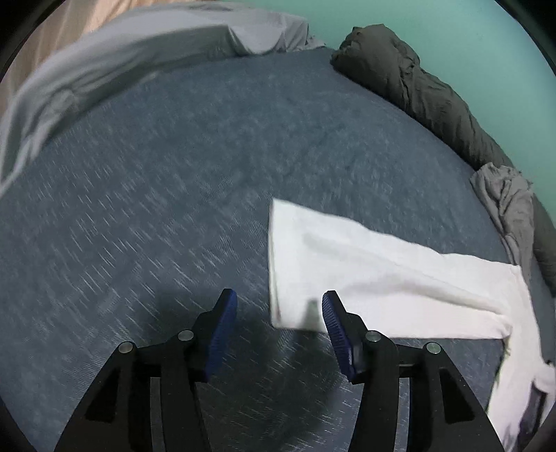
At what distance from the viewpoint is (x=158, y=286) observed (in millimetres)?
131

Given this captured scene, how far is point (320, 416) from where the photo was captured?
11.0cm

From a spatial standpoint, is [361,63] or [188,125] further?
[361,63]

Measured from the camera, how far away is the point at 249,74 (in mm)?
340

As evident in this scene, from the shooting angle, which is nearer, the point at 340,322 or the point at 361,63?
the point at 340,322

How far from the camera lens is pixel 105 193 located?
0.149 meters

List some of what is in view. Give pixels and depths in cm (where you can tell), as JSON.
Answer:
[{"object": "bed", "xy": [146, 195], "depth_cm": 16.1}, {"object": "pale grey sheet", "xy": [115, 59]}]

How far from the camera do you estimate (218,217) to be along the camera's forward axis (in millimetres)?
171

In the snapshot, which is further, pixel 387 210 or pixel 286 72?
pixel 286 72

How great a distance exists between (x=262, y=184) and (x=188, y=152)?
85mm

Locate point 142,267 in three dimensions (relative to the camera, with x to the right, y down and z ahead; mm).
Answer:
(-99, 22, 133)

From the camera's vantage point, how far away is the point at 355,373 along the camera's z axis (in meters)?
0.062

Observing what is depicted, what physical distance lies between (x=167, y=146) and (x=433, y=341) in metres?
0.349

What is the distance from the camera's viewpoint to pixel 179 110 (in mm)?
226

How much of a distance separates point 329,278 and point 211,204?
0.115 metres

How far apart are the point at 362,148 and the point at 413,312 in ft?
0.810

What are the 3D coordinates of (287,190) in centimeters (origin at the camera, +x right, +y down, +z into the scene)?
(0.9, -4.6, 20.6)

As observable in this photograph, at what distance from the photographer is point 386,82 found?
439mm
